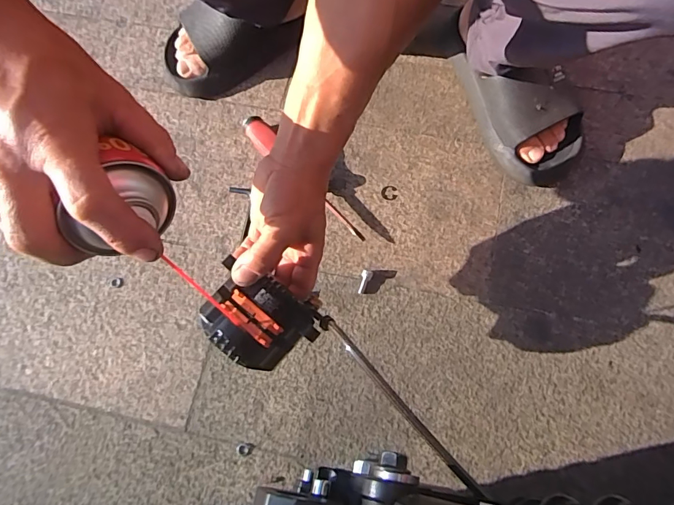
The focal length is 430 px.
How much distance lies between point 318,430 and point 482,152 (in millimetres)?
382

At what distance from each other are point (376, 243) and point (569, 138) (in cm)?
26.4

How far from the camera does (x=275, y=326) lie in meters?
0.344

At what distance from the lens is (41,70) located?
22.0 centimetres

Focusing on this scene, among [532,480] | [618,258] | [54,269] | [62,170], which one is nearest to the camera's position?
[62,170]

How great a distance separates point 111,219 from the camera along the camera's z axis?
218 mm

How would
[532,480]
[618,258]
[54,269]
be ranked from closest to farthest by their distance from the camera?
[532,480], [618,258], [54,269]

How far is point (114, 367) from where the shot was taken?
50.2 cm

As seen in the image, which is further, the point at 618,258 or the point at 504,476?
the point at 618,258

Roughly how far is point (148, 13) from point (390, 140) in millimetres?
403

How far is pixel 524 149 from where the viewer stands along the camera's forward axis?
496 mm

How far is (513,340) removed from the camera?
46.2cm

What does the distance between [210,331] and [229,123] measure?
0.328 metres

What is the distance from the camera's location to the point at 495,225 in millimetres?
499

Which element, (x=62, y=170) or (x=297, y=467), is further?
(x=297, y=467)

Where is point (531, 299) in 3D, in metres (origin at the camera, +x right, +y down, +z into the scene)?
(0.224, 0.054, 0.471)

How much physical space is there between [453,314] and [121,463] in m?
0.393

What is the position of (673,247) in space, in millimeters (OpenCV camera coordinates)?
(393, -5, 466)

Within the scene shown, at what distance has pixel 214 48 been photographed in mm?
550

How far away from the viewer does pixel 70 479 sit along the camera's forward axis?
471 mm

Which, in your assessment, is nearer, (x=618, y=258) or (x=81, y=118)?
(x=81, y=118)

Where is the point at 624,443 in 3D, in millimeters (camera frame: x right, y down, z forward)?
(302, 201, 425)

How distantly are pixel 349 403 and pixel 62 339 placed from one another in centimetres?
34.0
